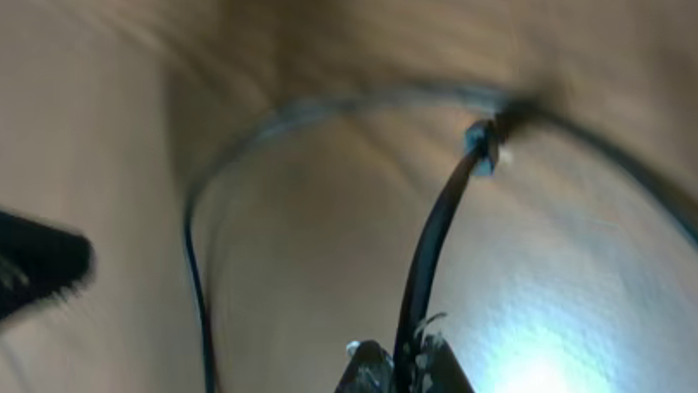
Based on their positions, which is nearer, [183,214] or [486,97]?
[486,97]

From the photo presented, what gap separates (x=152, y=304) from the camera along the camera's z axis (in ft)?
1.031

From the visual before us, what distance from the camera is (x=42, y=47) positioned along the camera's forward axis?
377mm

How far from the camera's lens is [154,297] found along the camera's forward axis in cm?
31.3

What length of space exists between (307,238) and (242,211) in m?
0.042

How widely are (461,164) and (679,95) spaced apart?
77 mm

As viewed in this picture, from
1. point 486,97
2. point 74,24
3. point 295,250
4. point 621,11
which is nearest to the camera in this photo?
point 621,11

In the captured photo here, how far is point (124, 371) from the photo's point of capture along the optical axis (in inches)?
12.94

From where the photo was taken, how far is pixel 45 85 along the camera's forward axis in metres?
0.375

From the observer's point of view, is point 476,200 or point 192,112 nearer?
point 476,200

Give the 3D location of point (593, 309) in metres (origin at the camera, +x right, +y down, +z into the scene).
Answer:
(0.083, 0.038, 0.183)

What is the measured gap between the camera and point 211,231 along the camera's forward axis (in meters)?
0.288

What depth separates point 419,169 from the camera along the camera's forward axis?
220mm

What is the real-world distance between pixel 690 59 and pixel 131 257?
0.945 ft

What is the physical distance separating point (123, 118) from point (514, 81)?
22.9cm

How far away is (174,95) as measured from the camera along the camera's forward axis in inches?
11.95

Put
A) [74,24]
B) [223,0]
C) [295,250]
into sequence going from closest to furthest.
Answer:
[295,250] → [223,0] → [74,24]

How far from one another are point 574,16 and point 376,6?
8.2 cm

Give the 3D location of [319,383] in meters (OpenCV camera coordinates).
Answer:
(-0.012, 0.083, 0.249)

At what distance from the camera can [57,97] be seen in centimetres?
36.7

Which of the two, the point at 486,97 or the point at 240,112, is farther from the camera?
the point at 240,112

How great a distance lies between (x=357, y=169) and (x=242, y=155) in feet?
0.222

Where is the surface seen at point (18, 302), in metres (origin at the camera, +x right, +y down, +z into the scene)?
(-0.098, 0.032, 0.174)
